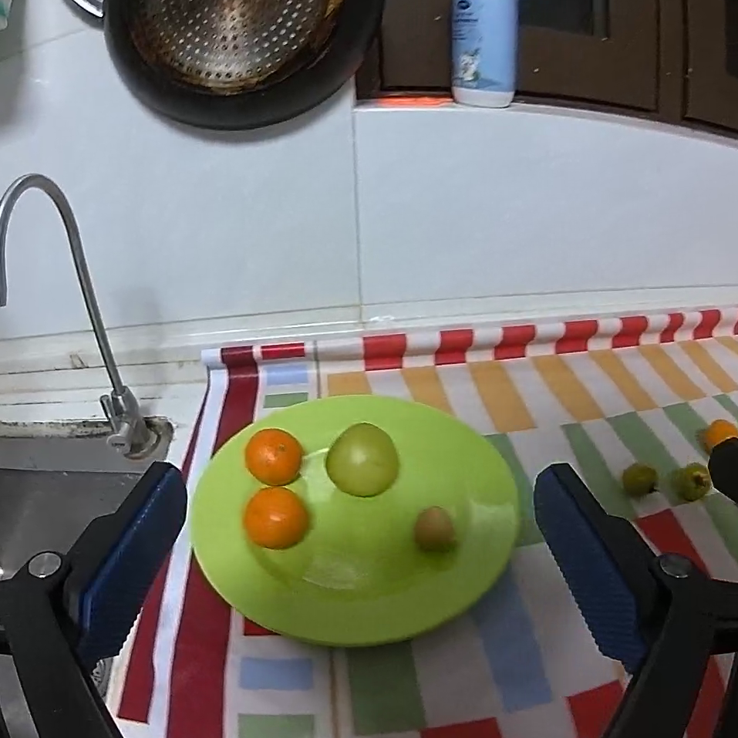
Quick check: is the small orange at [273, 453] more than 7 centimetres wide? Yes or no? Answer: no
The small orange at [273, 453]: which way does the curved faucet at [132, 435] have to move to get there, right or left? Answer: right
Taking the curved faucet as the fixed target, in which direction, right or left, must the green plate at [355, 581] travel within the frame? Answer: left
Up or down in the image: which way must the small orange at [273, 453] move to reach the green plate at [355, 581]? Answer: down
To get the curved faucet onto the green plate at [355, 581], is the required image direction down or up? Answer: down
